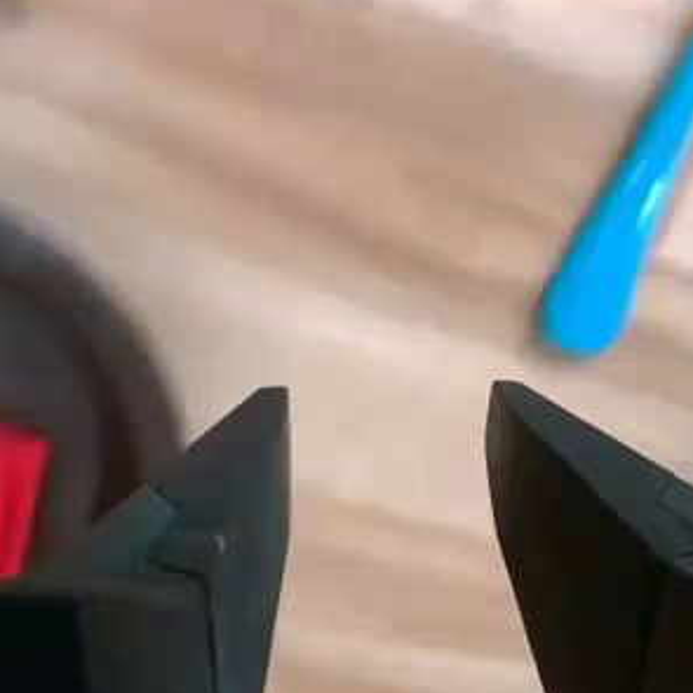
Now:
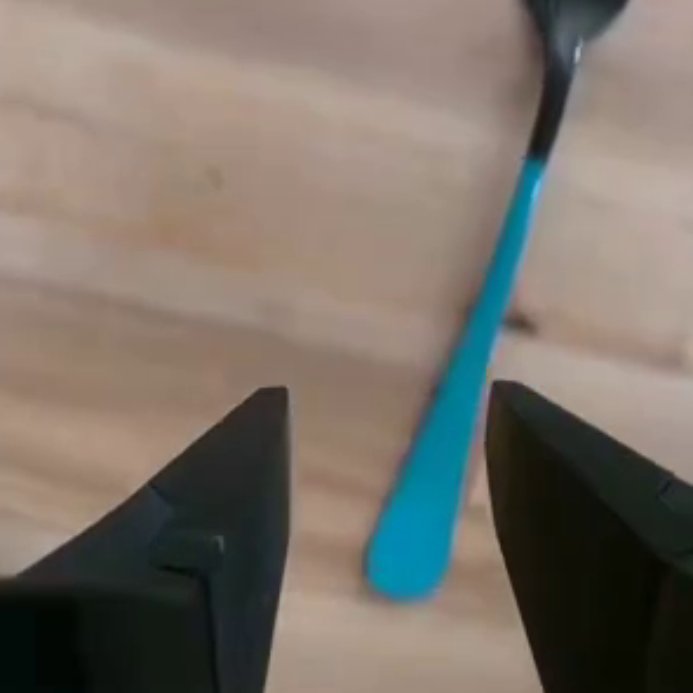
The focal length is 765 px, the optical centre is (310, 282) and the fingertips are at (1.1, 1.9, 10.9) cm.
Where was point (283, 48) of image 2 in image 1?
out of view
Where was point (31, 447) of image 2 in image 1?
[208, 143]
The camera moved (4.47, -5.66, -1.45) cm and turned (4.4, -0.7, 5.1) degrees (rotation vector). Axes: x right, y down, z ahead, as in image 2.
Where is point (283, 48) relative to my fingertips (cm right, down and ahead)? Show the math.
In image 1: out of view, so can't triangulate
Estimated depth ≈ 17.3 cm
Right of the camera = (x - centre x) * depth / focal length = (283 - 310) * 17.3 / 765 = -0.6 cm
Down from the camera = (y - centre y) * depth / focal length = (48 - 282) * 17.3 / 765 = -5.3 cm
Offset = (right, down, depth) - fingertips = (-0.6, -5.3, 17.3) - (1.1, 1.9, 10.9) = (-1.7, -7.2, 6.4) cm
Would closing now pinch that exact spot? no
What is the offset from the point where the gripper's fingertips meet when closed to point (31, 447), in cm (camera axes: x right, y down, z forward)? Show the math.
In image 1: (208, 143)
Lens distortion: small
With the camera's turn undone = (208, 143) rotated by (-4.4, 0.7, -5.1) degrees = (209, 212)
Parallax in y = 212 - 447 = -235 px
Pixels from centre = 212 - 282 = -70 px
Depth = (focal length * move down - pixels from centre * move ahead) / parallax = (765 * (-5.66) - (-70) * (-1.45)) / (-235) = (-4329.9 - 101.5) / (-235) = -4431.4 / (-235) = 18.9 cm
Right of the camera = (x - centre x) * depth / focal length = (31 - 310) * 18.9 / 765 = -6.9 cm
Down from the camera = (y - centre y) * depth / focal length = (447 - 282) * 18.9 / 765 = 4.1 cm
Offset = (right, down, depth) - fingertips = (-6.9, 4.1, 18.9) - (1.1, 1.9, 10.9) = (-8.0, 2.2, 8.0) cm
Would closing now pinch that exact spot? no
